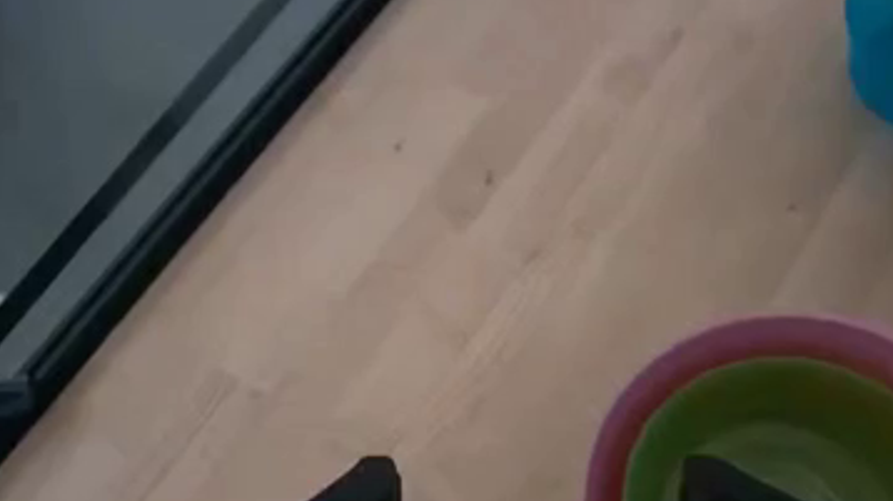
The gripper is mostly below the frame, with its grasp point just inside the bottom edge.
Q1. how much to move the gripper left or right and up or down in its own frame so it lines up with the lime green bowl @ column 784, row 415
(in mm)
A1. Right by 116 mm and down by 79 mm

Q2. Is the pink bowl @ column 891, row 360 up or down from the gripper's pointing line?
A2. Down

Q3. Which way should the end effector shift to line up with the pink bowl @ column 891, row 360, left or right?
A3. Right

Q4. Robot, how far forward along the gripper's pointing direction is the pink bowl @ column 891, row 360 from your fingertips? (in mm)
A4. 189 mm

